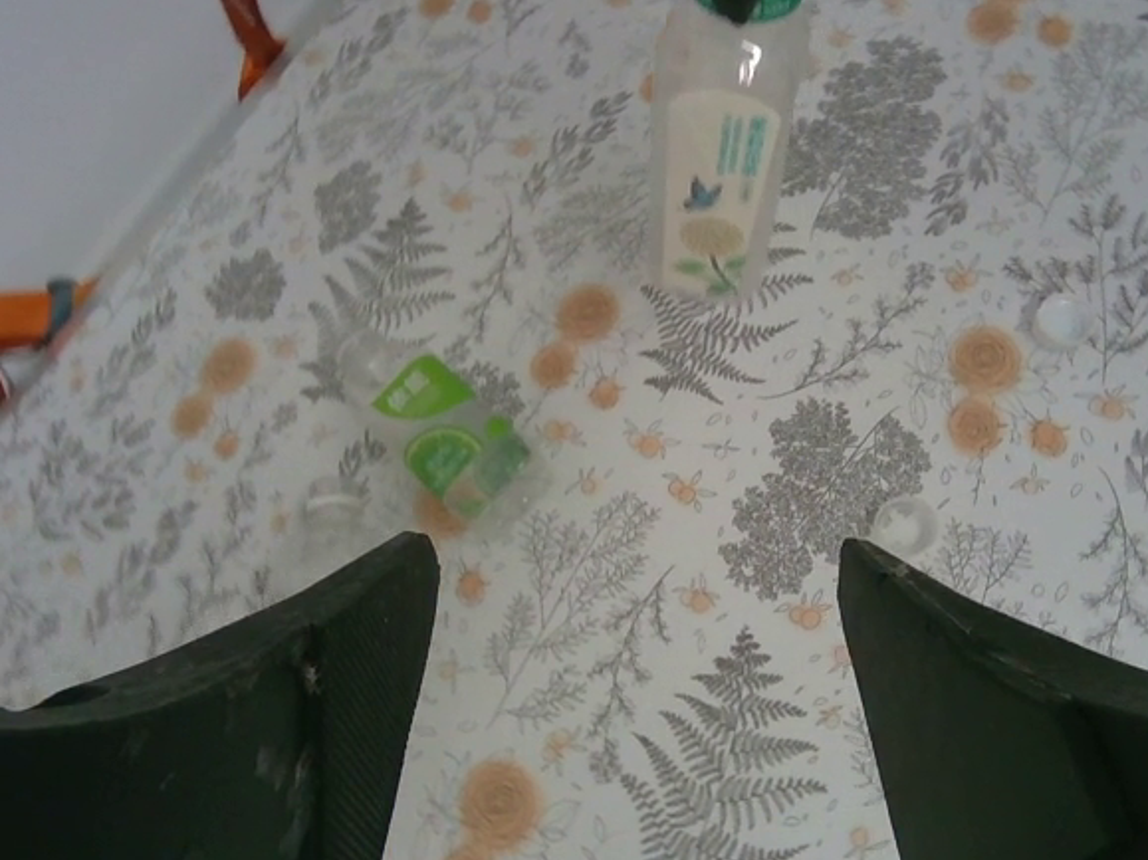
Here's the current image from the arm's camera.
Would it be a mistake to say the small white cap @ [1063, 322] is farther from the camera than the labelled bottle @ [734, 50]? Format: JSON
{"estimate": "no"}
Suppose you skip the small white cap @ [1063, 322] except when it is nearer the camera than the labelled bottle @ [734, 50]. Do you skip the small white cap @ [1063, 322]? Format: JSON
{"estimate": "yes"}
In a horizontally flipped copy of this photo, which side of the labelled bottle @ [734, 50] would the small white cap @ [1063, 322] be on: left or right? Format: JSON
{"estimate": "left"}
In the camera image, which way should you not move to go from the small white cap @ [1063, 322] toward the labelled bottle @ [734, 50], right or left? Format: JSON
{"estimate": "right"}
